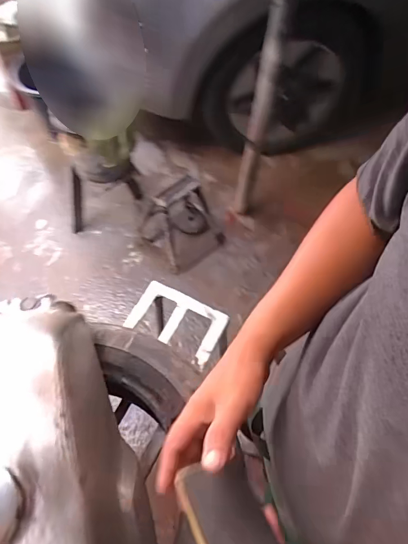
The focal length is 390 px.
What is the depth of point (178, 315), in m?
0.890
